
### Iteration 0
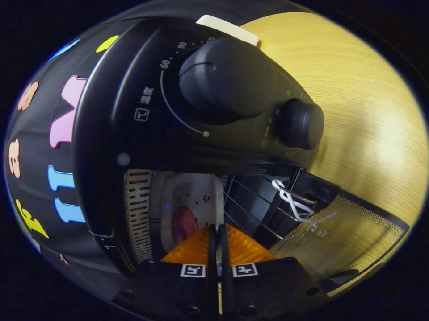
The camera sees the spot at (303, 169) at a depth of 12.9 cm.

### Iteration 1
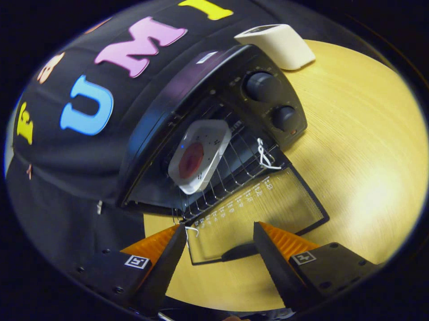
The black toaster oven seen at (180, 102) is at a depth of 12.6 cm.
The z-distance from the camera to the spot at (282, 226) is 18.9 cm.
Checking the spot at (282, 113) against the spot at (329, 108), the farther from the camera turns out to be the spot at (329, 108).
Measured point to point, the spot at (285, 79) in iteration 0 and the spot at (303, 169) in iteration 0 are 10.3 cm apart.
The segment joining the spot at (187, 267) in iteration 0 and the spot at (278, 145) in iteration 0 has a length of 10.6 cm.
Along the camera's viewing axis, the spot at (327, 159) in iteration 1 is 18.2 cm out.
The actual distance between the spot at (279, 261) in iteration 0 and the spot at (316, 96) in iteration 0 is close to 21.1 cm.
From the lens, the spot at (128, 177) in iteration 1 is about 17.5 cm away.
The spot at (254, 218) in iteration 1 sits 22.9 cm from the camera.
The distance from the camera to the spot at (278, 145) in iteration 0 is 9.2 cm.
